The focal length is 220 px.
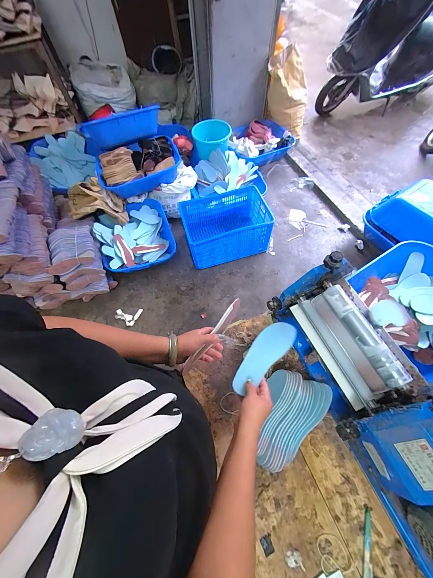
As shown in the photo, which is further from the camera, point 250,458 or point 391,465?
point 391,465

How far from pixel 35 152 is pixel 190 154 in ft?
4.107

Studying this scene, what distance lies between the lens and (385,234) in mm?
1559

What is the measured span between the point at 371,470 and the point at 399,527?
0.368 ft

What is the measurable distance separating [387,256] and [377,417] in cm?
77.5

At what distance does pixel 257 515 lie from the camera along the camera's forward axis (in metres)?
0.534

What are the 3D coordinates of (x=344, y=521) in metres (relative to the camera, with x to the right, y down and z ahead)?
(0.300, 0.543, 0.522)

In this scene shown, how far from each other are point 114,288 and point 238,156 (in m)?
1.559

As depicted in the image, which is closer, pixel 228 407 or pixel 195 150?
pixel 228 407

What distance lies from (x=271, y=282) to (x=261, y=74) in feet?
5.971

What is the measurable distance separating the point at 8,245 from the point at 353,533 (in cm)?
160.4

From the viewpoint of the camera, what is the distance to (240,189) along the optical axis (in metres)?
1.674

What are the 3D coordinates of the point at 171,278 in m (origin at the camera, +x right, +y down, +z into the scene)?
(-0.332, -0.075, 1.655)

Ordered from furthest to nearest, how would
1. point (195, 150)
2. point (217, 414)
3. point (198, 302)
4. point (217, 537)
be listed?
point (195, 150)
point (198, 302)
point (217, 414)
point (217, 537)

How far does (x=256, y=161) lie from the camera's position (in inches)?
79.81

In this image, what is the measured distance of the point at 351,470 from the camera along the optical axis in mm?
569

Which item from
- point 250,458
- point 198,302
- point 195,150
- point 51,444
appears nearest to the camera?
point 51,444

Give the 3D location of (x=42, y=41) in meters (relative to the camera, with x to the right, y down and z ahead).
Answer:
(-1.198, -1.699, 1.538)

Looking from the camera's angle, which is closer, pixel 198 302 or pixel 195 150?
pixel 198 302

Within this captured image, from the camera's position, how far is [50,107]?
1.915 meters

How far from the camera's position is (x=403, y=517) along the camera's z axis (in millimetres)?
476

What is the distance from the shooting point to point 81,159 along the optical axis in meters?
1.858

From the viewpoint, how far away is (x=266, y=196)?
208.3 cm
